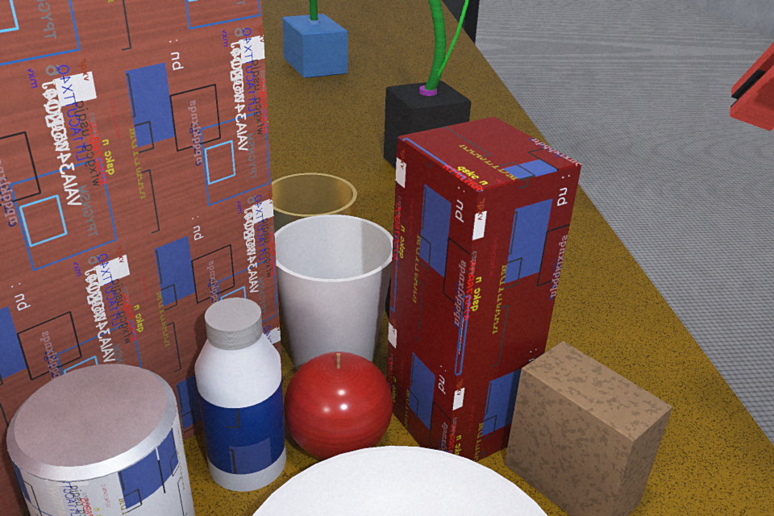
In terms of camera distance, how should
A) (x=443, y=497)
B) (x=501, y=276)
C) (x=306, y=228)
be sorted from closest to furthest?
(x=501, y=276), (x=443, y=497), (x=306, y=228)

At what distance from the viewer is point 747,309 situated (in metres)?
1.832

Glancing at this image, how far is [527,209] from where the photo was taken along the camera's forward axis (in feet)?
1.196

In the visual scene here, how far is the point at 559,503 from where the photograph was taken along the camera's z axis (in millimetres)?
429

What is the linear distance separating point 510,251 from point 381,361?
0.193 meters

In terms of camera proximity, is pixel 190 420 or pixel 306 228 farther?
pixel 306 228

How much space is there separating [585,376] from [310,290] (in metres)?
0.175

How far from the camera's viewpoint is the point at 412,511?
1.345 feet

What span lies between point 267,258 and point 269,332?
58 mm

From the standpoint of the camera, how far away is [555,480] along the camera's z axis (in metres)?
0.424

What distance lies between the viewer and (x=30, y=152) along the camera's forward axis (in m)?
0.317

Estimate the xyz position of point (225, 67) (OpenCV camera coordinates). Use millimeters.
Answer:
(-83, -98, 372)

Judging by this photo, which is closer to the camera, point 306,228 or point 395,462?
point 395,462

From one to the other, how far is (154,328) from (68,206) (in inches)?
3.73

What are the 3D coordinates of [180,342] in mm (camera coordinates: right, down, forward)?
(-122, 50, 426)

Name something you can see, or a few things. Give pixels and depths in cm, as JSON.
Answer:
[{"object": "bottle", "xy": [240, 397], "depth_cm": 39.2}, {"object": "cup", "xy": [332, 301], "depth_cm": 46.2}]

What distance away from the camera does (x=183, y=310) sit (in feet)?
1.372

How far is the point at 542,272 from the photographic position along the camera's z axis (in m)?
0.397
